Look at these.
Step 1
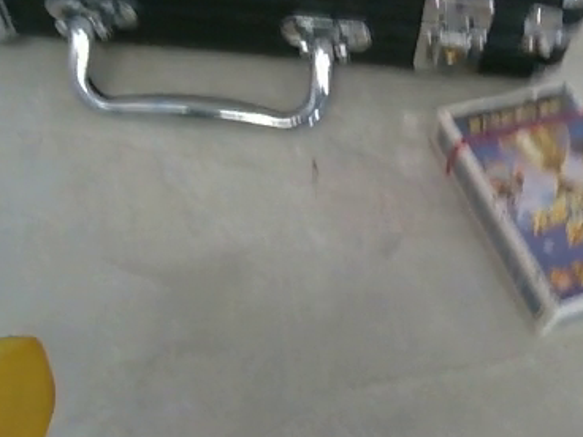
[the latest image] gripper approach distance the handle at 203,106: 16 centimetres
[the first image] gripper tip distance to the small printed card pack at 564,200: 15 centimetres
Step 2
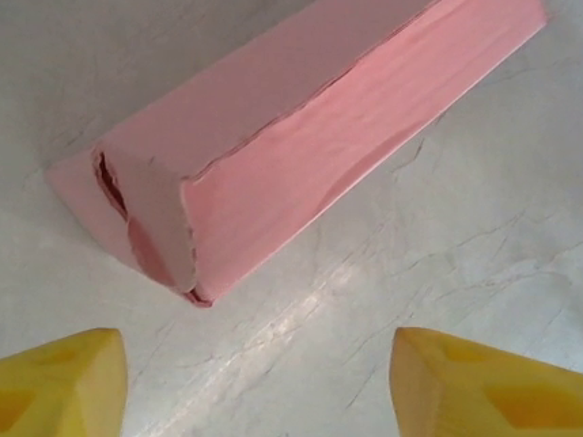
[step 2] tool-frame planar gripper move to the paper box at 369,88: 3 centimetres to the right, then 3 centimetres up
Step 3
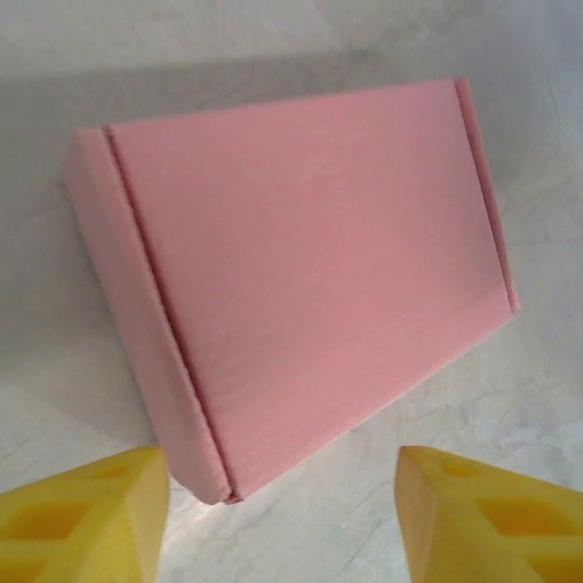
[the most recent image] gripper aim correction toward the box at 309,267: 1 centimetre to the right, then 2 centimetres up
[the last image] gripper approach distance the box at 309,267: 6 centimetres
